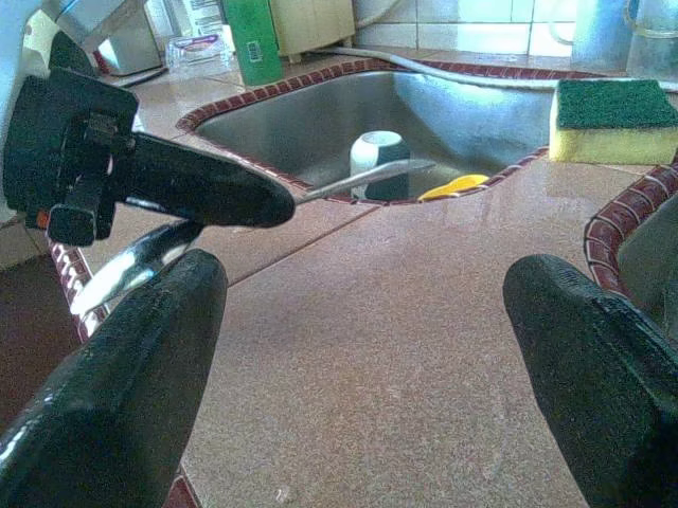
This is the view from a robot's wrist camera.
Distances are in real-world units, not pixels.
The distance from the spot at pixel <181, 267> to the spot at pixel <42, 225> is 0.091 m.
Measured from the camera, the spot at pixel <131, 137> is 0.156 m away.
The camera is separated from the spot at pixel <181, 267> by 0.089 m.
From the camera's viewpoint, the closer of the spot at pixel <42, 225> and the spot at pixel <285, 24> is the spot at pixel <42, 225>.
